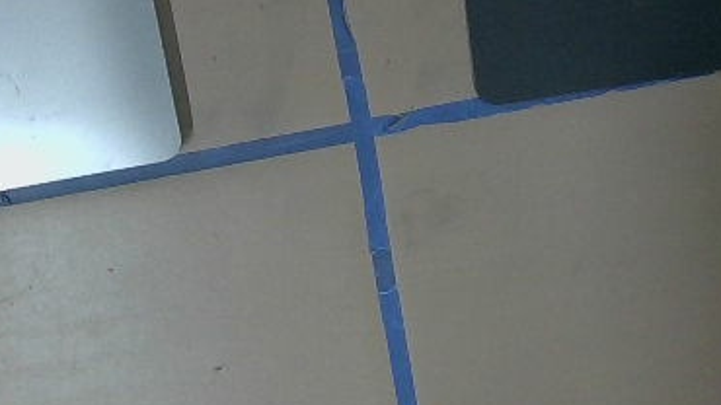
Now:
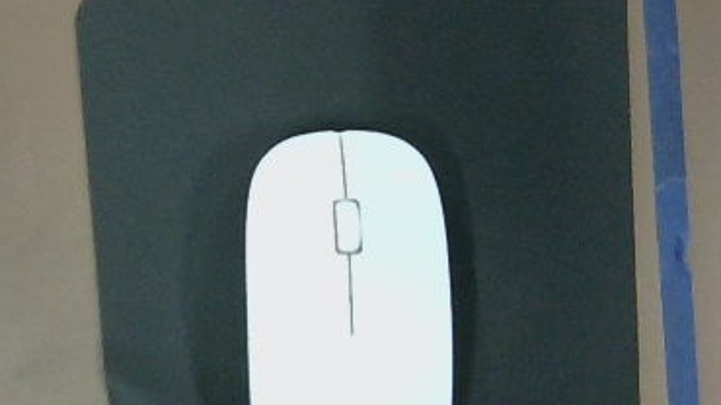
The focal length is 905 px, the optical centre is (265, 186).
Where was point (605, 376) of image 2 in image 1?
out of view
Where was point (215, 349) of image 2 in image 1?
out of view
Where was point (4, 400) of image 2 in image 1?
out of view
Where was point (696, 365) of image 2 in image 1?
out of view
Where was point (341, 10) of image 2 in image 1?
out of view
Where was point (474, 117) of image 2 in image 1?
out of view
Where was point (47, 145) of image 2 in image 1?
out of view
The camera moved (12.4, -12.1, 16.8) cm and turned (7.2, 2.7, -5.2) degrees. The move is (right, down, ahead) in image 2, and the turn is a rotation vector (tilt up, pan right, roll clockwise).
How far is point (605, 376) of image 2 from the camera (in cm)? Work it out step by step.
Same point in image 1: out of view, so can't triangulate
Depth by eye ≈ 27.5 cm
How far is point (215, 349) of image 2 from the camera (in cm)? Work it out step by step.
Same point in image 1: out of view, so can't triangulate
Depth by eye ≈ 27.0 cm
